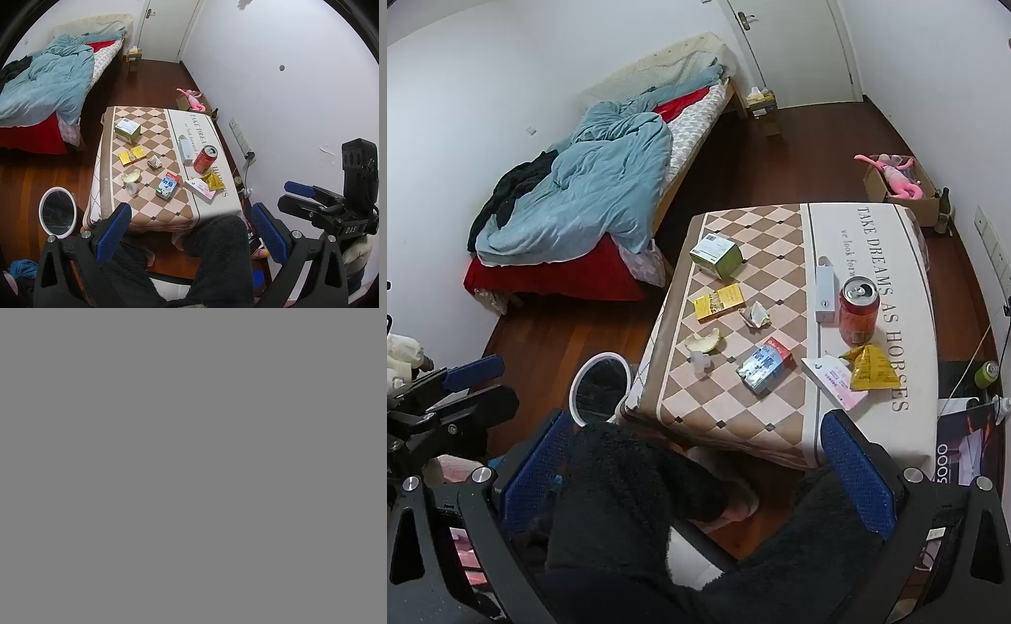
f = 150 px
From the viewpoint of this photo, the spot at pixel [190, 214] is 49.6 cm away.
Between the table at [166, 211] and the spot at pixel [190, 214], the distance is 8.9 cm.
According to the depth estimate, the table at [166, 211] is 47.6 cm from the camera.
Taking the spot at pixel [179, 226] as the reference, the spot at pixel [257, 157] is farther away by 50.2 cm.
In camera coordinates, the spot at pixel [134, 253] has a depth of 45.8 cm.
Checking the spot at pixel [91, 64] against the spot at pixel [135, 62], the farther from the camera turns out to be the spot at pixel [135, 62].
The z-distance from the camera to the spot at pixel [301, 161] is 67.5 cm.
